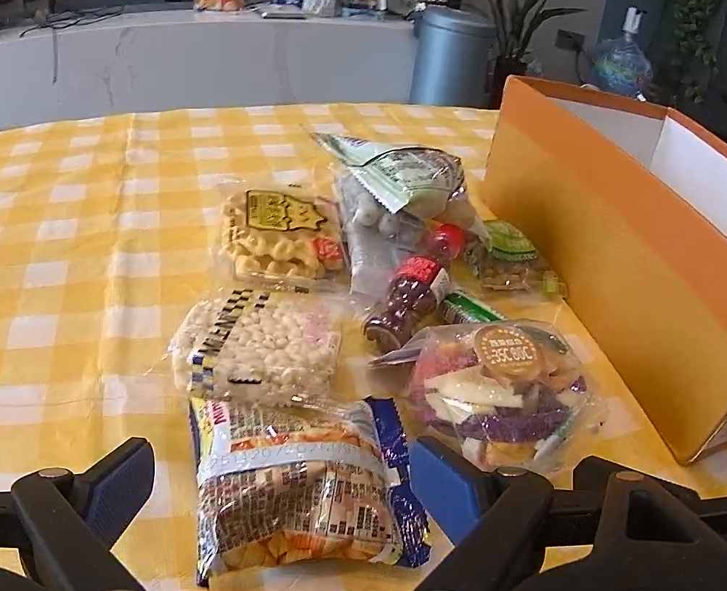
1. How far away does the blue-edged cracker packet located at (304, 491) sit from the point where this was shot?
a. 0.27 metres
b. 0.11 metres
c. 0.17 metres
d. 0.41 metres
c.
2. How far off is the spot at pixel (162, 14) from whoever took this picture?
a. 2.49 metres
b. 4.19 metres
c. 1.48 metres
c.
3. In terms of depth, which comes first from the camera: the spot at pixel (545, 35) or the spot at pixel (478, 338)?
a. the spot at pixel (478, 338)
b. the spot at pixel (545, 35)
a.
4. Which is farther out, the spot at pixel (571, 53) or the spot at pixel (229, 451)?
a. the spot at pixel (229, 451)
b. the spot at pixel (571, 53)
b.
